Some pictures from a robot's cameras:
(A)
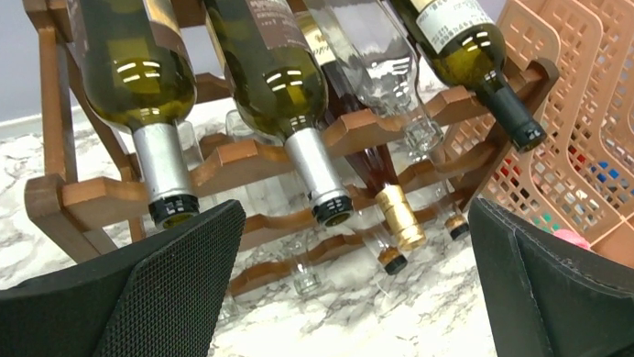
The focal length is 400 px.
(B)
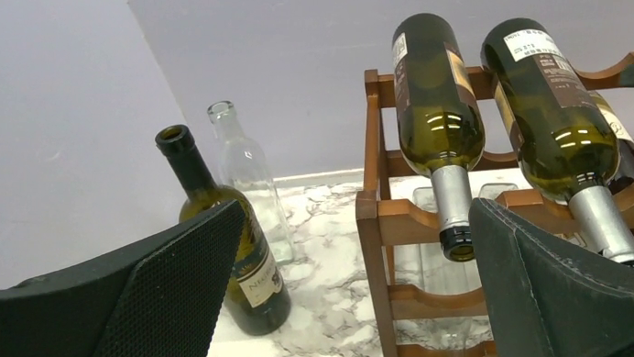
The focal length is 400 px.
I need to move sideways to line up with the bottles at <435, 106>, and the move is 60 mm right.
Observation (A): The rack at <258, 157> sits 153 mm from the gripper's fingertips.
